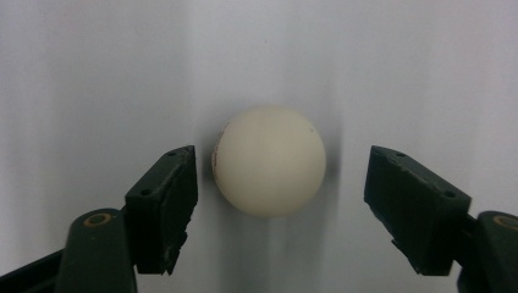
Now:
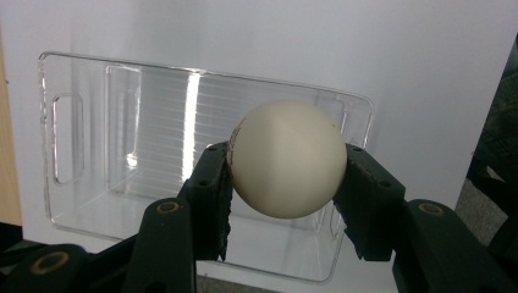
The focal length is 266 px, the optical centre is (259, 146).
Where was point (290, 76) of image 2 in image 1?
out of view
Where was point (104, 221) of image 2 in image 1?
out of view
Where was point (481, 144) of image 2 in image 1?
out of view
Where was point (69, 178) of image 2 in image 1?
out of view
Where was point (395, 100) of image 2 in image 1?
out of view
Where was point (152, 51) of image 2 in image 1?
out of view
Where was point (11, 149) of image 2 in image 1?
out of view
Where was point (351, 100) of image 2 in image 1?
out of view
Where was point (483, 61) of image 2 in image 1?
out of view
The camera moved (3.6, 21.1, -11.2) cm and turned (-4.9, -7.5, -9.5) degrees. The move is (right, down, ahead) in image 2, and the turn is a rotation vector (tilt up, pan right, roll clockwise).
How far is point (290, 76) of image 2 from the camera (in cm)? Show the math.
In image 1: out of view, so can't triangulate
Estimated depth ~ 26.2 cm
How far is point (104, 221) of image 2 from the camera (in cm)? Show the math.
In image 1: out of view, so can't triangulate
Estimated depth ~ 33.2 cm
